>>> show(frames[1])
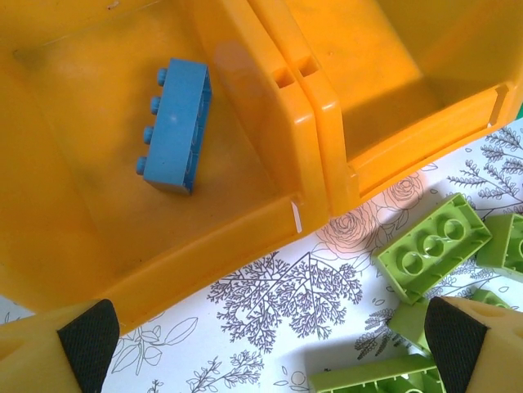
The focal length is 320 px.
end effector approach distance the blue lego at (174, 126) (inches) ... 3.3
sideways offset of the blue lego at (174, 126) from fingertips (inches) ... left by 1.8
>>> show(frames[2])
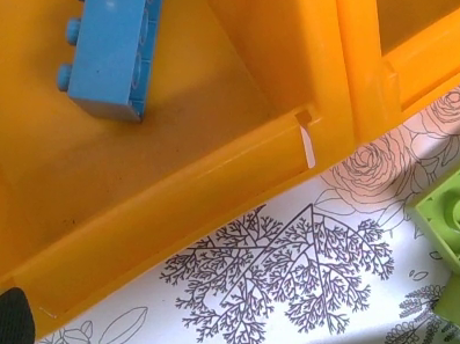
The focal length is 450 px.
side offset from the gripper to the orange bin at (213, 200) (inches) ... left by 0.4
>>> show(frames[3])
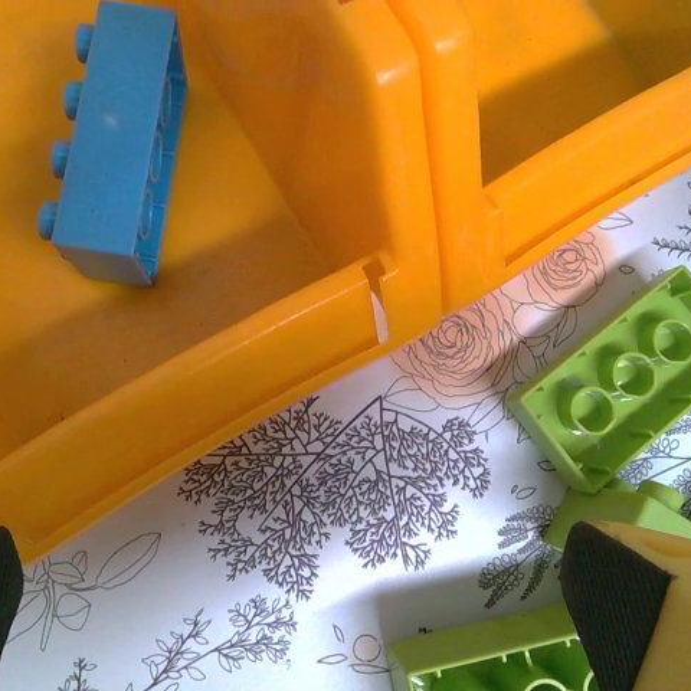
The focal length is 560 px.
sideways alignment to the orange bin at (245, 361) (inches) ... left by 0.4
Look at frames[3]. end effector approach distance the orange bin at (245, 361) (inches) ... 1.4
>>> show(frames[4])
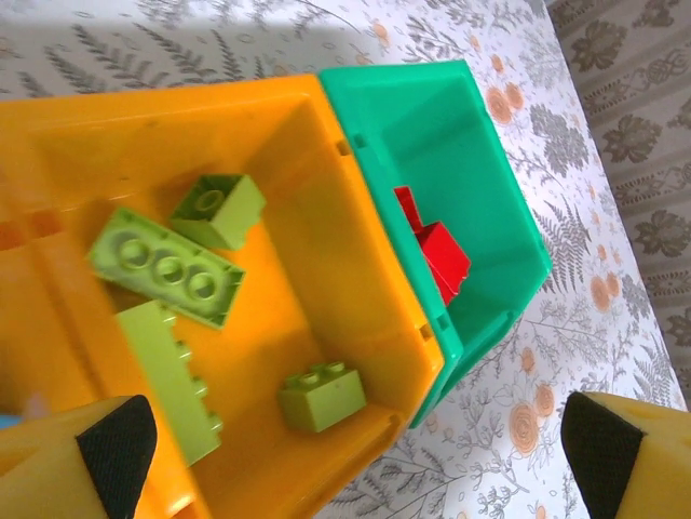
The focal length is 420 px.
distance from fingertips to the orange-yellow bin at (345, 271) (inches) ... 4.2
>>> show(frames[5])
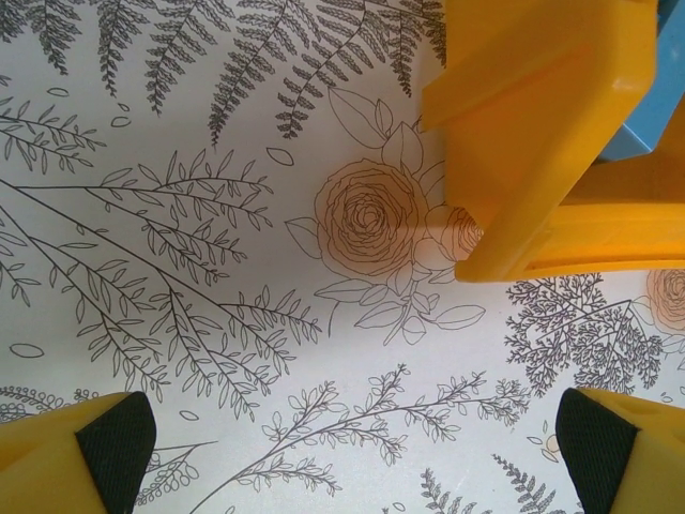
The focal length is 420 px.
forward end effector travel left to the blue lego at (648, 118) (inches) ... 2.7
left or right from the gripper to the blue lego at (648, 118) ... right
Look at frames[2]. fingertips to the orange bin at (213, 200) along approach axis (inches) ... 1.7
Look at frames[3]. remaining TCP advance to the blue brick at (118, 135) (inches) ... 2.8
